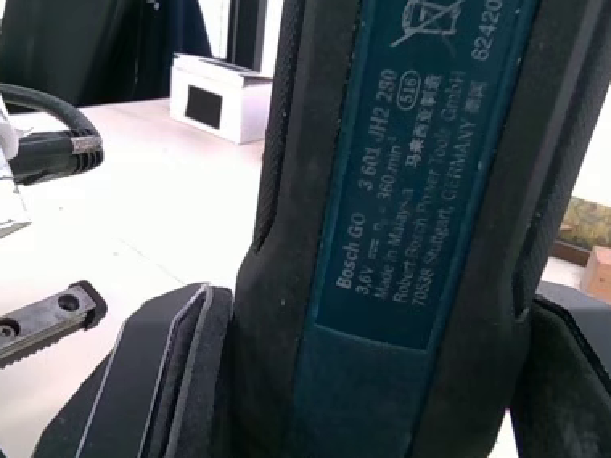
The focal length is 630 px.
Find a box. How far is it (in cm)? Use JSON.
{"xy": [221, 98], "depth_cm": 69.2}
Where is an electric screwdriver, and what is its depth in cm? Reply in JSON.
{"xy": [455, 23], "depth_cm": 5.9}
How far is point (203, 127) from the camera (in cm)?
71.8
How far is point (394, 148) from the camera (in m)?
0.062
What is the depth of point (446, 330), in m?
0.068
